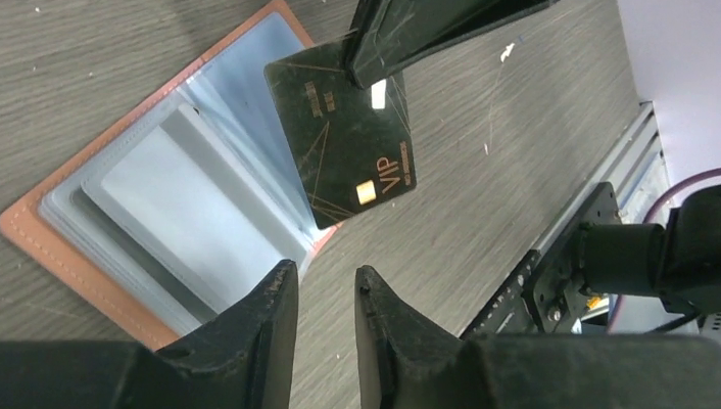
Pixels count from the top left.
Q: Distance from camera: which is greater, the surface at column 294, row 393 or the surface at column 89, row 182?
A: surface at column 294, row 393
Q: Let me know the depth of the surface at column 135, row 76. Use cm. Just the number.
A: 17
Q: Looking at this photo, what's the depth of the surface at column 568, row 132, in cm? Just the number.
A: 44
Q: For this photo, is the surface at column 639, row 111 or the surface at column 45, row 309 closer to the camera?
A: surface at column 45, row 309
